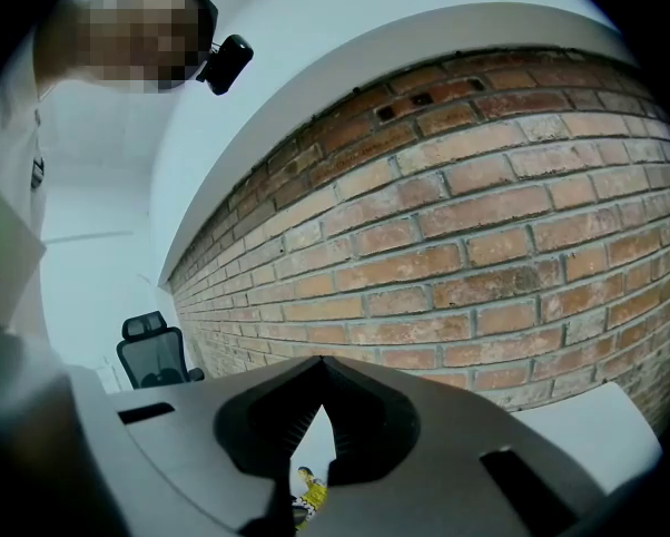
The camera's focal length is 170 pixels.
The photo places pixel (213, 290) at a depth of sixty-eight centimetres.
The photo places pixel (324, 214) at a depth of thirty-five centimetres.
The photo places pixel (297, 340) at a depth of forty-three centimetres.
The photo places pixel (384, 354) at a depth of thirty-one centimetres.
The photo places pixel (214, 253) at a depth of sixty-three centimetres.
